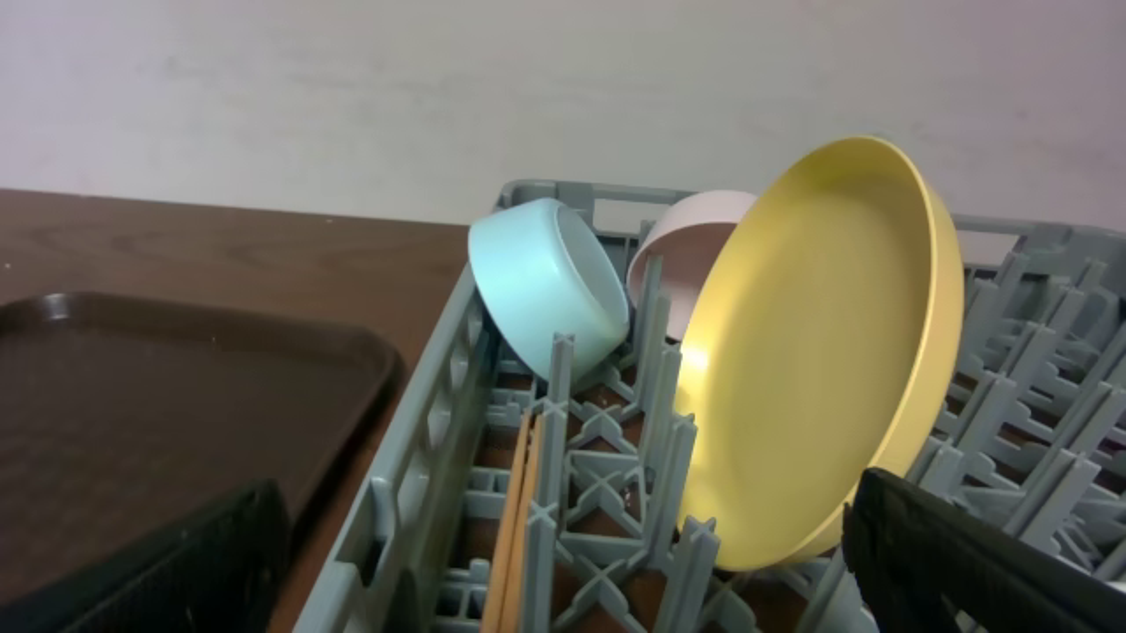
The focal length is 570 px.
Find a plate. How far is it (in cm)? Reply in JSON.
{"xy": [827, 352], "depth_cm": 23.6}
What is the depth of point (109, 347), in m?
0.392
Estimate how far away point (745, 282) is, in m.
0.310
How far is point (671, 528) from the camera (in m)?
0.259
